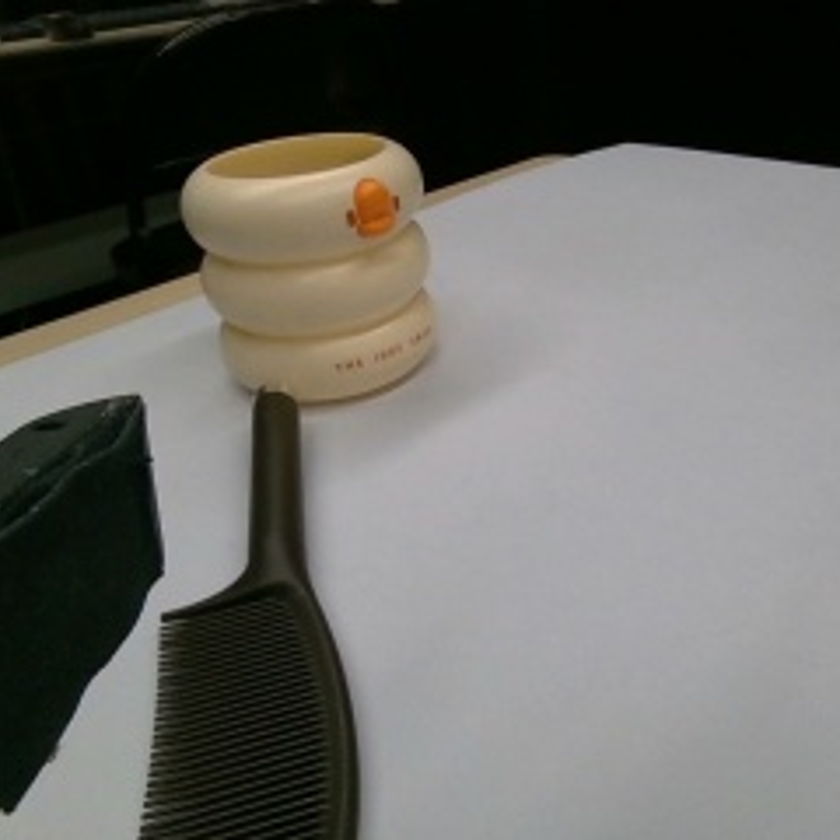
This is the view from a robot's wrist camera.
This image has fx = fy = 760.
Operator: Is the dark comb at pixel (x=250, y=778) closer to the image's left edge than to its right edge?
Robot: Yes.
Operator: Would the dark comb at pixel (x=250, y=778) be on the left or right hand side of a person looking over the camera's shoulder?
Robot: Left.
